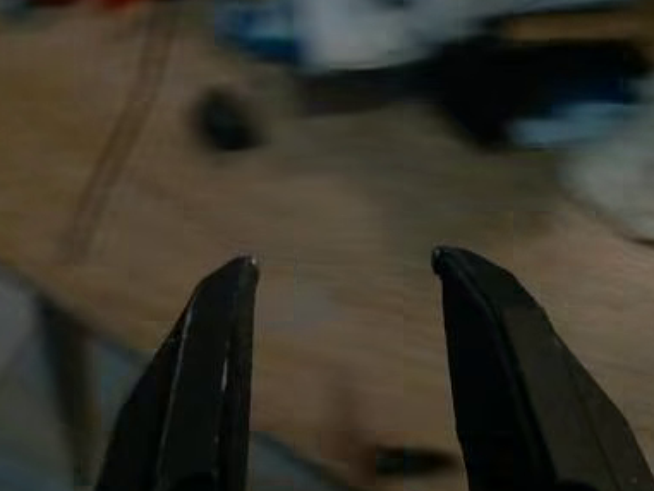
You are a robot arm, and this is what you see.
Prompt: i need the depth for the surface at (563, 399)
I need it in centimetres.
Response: 7.8

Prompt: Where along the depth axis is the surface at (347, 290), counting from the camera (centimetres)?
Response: 24.4

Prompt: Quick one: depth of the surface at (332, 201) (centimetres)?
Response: 27.2

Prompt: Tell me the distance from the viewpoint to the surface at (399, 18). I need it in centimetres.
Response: 25.6

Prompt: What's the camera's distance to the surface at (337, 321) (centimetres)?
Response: 23.6

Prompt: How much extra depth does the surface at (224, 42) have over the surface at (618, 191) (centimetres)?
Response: 7.1

